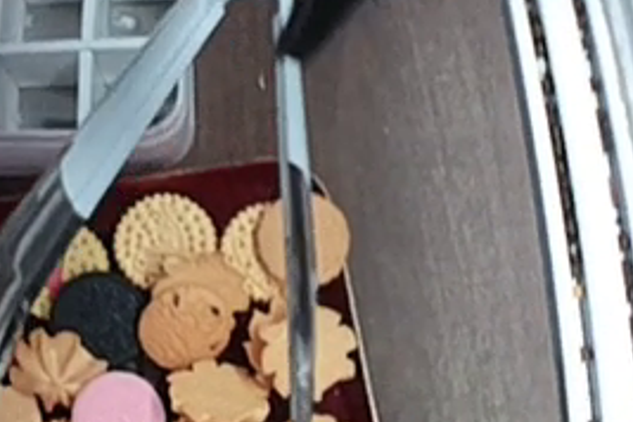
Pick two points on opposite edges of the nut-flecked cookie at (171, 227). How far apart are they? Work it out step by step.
Actual size ≈ 4.5 cm
Endpoints: (117, 258), (202, 211)
Size in the image = sqrt((202 - 117)^2 + (258 - 211)^2) = 97 px
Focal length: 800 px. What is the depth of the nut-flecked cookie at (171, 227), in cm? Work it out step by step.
Distance = focal length * actual size / size in the image = 800 * 4.5 / 97 = 37.1 cm
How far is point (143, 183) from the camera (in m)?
0.363
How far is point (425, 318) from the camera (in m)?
0.368
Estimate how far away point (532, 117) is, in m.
0.406
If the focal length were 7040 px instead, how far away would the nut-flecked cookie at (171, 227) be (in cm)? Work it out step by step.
Distance = focal length * actual size / size in the image = 7040 * 4.5 / 97 = 326.6 cm
